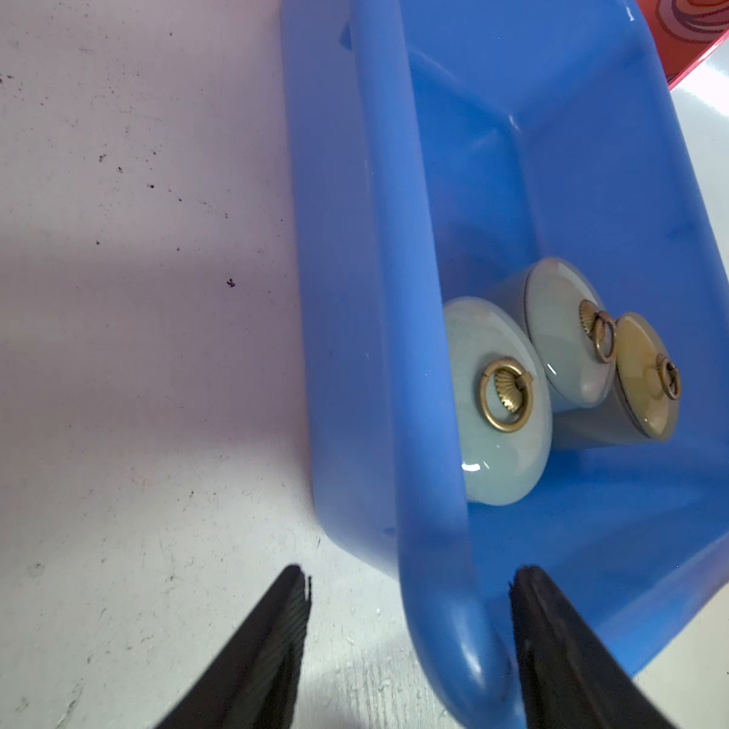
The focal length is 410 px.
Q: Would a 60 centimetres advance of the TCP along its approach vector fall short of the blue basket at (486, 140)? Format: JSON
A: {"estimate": false}
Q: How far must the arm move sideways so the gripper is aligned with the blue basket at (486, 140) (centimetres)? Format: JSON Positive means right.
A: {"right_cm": 7.2}
